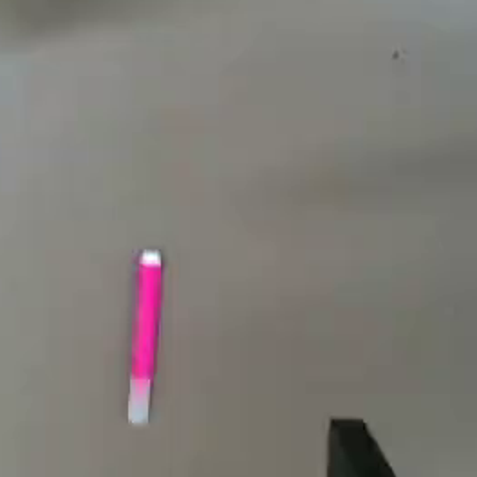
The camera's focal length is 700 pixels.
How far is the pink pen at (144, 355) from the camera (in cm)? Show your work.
True size ≈ 13.8 cm
Endpoints: (139, 424), (152, 249)
Size in pixels = √((152 − 139)² + (424 − 249)²) = 175 px
Depth = focal length × true size ÷ size in pixels = 700 × 13.8 ÷ 175 = 55.2 cm
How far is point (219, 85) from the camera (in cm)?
49.4
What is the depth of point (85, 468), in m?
0.550
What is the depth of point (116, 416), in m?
0.541
